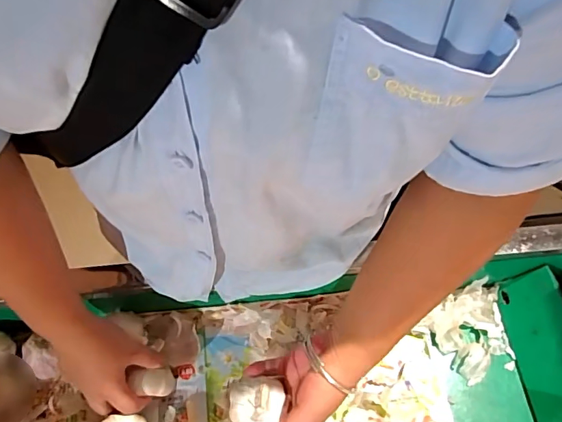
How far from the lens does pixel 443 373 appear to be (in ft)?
1.592

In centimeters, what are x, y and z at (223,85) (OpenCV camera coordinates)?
(-2.5, -5.2, 20.3)

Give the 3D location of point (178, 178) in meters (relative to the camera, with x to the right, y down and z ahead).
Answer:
(-0.057, -0.016, 0.256)

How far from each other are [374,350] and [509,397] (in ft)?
0.769

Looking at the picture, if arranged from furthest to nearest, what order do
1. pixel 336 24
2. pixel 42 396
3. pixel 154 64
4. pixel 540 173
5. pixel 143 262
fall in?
1. pixel 42 396
2. pixel 143 262
3. pixel 540 173
4. pixel 154 64
5. pixel 336 24

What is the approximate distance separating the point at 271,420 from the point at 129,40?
0.327 m

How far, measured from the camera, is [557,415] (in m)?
0.439

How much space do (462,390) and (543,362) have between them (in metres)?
0.090

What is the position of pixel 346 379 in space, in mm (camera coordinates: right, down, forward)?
(55, 142, 359)

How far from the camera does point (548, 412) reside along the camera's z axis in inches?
17.55

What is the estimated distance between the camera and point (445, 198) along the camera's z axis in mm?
319

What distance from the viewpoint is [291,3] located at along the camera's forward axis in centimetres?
17.8

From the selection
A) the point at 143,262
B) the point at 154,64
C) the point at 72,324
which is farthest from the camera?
the point at 143,262

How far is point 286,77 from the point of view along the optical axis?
0.634 ft

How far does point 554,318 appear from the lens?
0.477 meters

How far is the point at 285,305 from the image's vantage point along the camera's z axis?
0.513 metres

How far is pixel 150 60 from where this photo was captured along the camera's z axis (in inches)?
8.01

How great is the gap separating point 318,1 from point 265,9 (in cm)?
2.0

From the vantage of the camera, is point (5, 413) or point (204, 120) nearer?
point (204, 120)

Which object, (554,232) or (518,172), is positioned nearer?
(518,172)

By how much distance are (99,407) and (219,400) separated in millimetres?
121

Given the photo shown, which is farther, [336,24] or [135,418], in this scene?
[135,418]

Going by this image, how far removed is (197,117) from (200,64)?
0.081 feet
